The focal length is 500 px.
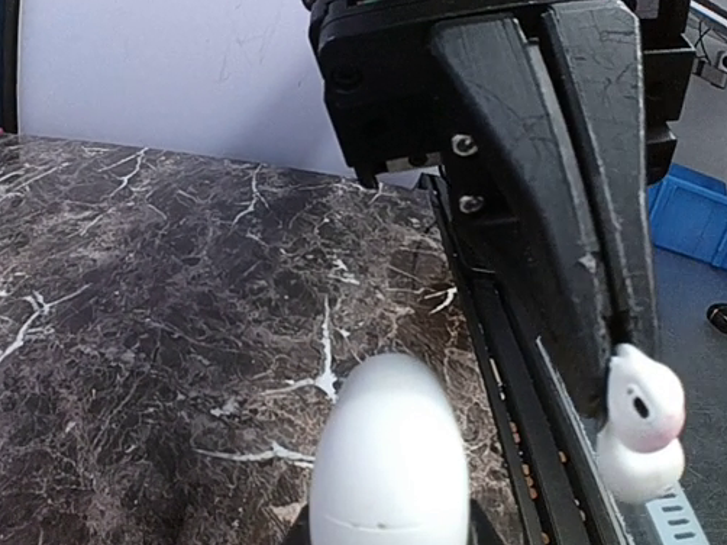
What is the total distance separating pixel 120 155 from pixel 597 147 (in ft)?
2.195

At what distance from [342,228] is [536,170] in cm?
45.4

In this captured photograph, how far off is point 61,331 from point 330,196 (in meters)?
0.372

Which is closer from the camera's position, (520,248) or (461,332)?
(520,248)

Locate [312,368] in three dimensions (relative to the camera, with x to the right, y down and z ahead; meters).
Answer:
(-0.034, 0.064, 0.328)

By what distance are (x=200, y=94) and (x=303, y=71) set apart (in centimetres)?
16.3

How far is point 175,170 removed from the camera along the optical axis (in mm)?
597

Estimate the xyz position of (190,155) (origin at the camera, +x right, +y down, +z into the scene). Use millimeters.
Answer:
(-241, -161, 651)

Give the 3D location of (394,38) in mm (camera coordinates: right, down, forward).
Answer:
(6, -50, 97)

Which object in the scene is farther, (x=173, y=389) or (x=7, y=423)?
(x=173, y=389)

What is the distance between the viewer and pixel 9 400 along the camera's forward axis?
24.1 cm

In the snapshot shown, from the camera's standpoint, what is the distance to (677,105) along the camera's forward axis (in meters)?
0.118

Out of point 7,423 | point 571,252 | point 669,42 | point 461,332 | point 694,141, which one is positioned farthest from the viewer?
point 694,141

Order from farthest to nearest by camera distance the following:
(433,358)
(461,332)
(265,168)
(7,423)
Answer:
1. (265,168)
2. (461,332)
3. (433,358)
4. (7,423)

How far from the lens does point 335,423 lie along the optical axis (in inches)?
3.11

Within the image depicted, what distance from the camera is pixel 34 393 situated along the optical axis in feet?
0.824

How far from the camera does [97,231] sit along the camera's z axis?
0.431 metres

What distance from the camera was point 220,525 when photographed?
21.4 cm

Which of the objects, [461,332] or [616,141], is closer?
[616,141]

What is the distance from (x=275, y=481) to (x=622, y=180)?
0.227 meters

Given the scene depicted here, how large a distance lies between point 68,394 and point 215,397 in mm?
92

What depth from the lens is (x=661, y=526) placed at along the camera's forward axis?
23.6 centimetres

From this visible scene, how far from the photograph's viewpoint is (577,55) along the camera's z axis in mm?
83
